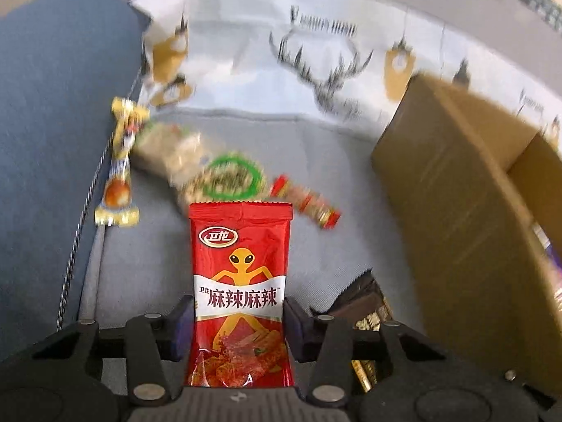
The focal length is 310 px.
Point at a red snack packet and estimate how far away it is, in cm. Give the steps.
Location: (239, 239)
Opposite edges: (194, 294), (283, 294)
Size in pixels = 283 − 194 = 89 px
True size ≈ 4.2 cm
Distance from the camera = focal length × true size / size in pixels = 310 × 4.2 / 89 = 14.6 cm
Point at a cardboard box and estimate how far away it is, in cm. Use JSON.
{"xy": [469, 176], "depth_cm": 18.5}
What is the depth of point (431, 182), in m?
0.23
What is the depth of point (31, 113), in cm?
13.6
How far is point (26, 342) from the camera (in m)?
0.12
